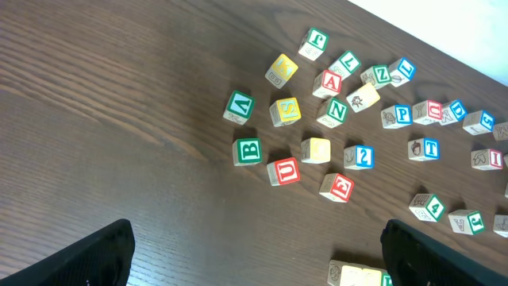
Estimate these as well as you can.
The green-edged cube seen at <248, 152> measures 3.5 cm across.
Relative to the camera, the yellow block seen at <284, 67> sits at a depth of 35.5 cm.
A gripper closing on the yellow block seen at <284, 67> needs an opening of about 2.9 cm.
